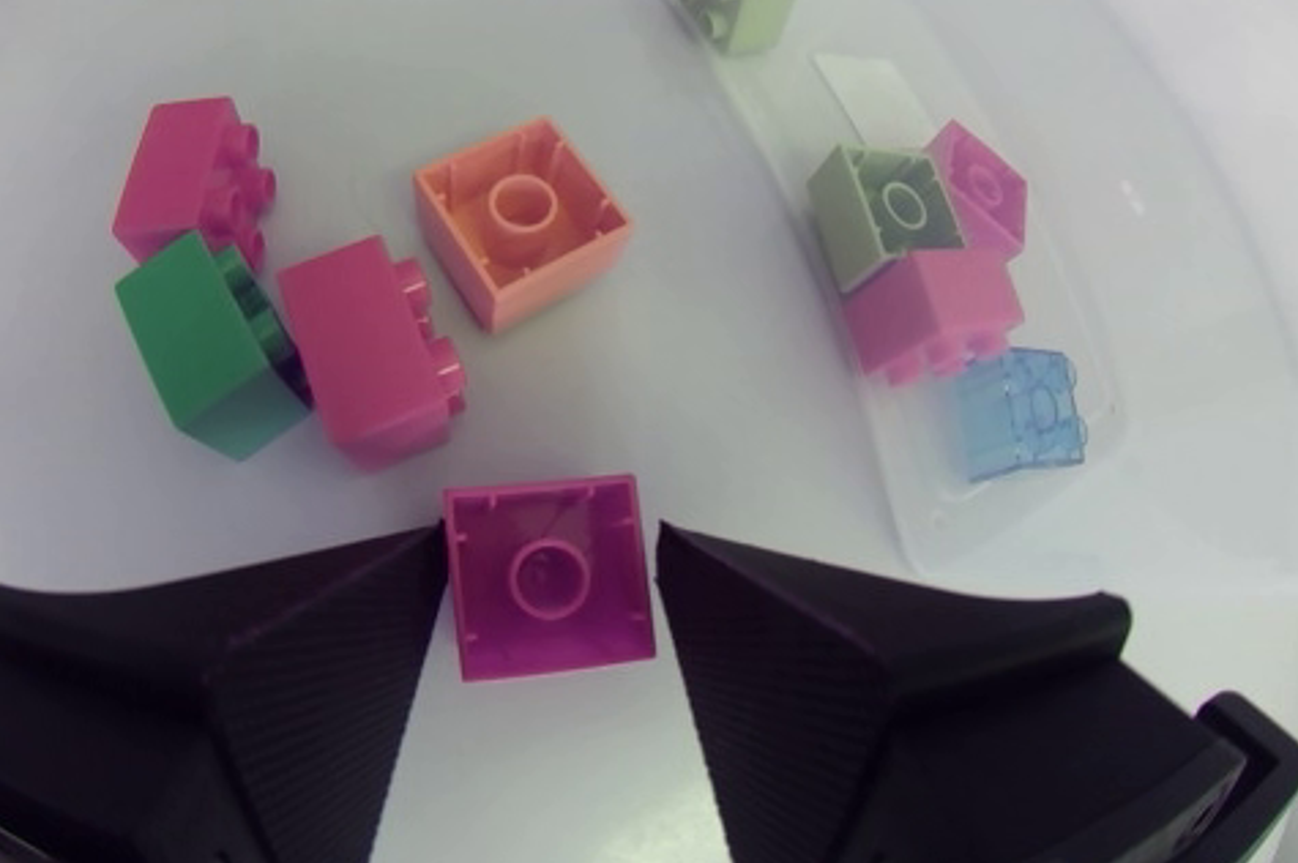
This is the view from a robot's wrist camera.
If the image's left-right axis were kept as is, which side of the magenta brick at (550, 591) would the green brick at (206, 326) be on: right or left?
left

In this photo, which way should my eyes move to go from the magenta brick at (550, 591) to the green brick at (206, 326), right or left?
left

